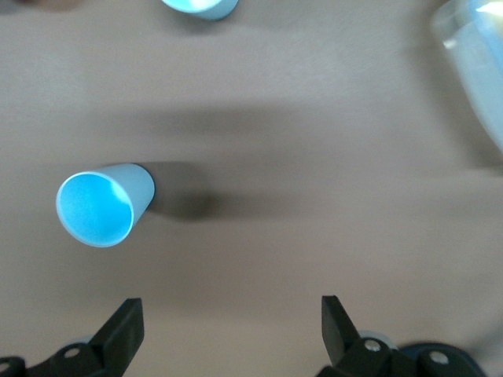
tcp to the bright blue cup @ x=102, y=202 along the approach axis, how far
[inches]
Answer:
about 7.6 inches
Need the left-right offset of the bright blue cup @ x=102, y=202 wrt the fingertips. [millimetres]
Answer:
left: 162 millimetres
